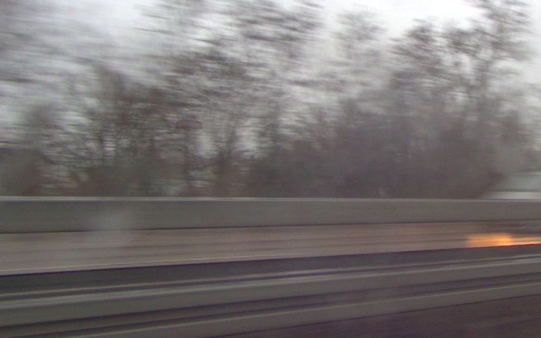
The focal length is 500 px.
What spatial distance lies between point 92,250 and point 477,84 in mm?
27979

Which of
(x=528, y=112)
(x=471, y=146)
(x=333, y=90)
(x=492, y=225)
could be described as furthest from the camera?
(x=528, y=112)

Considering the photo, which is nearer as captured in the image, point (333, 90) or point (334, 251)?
point (334, 251)

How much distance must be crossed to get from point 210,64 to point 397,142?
9491 millimetres

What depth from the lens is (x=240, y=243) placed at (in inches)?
144

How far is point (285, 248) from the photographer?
422cm

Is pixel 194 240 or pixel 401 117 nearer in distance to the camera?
pixel 194 240

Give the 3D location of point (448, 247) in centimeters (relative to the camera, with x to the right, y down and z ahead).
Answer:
(175, 74, 476)

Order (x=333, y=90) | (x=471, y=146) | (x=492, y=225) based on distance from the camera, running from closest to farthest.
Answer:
1. (x=492, y=225)
2. (x=333, y=90)
3. (x=471, y=146)

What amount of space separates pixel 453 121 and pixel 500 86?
645 centimetres

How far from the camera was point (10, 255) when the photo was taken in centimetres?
309

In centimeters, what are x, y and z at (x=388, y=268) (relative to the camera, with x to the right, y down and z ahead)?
(89, 72, 369)

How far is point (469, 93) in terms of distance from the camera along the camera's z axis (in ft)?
90.7

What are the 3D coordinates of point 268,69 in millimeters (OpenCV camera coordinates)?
(10, -3712, 20094)

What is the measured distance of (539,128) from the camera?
2868 cm

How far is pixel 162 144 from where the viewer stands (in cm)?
2544

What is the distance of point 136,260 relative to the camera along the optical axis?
3.30m

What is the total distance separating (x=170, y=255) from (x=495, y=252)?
2.95 metres

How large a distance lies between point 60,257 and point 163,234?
0.58 m

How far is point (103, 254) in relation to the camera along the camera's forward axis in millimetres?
3273

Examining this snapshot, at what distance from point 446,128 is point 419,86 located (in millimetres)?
7966

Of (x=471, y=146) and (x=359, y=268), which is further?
(x=471, y=146)

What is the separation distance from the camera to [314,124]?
77.2ft
